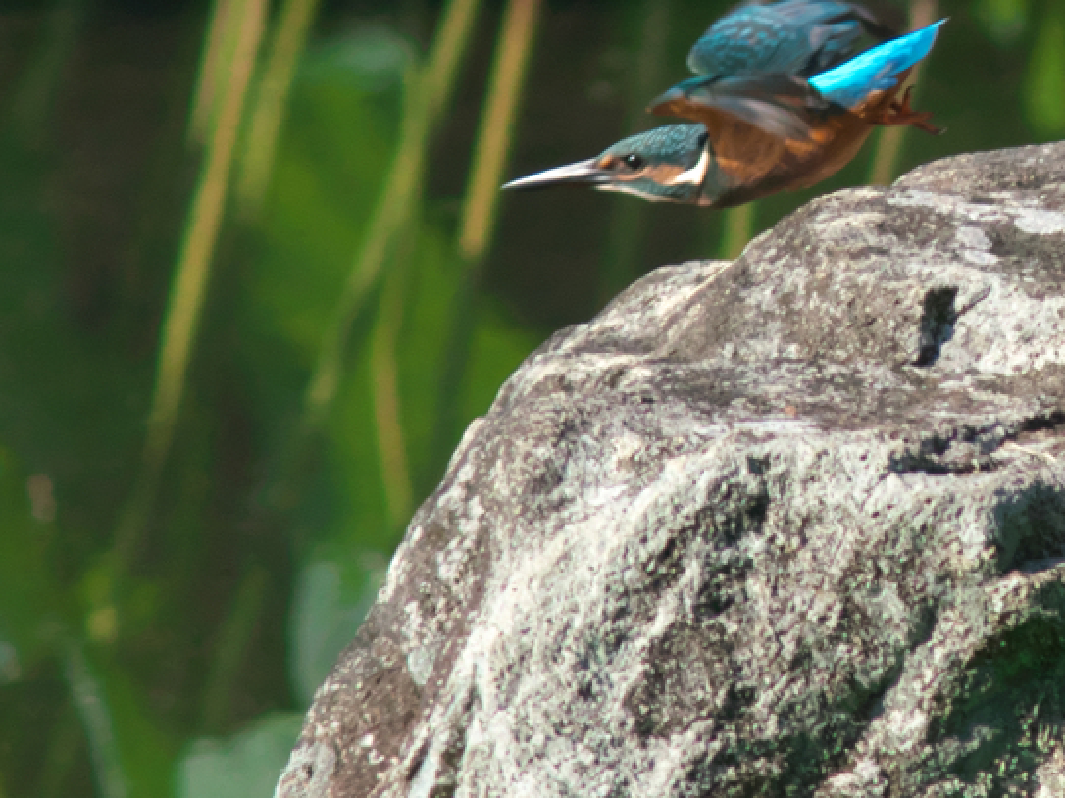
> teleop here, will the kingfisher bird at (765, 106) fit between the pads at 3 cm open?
No.
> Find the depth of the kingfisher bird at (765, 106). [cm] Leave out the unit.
96.9
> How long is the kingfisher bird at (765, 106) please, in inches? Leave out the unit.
6.0
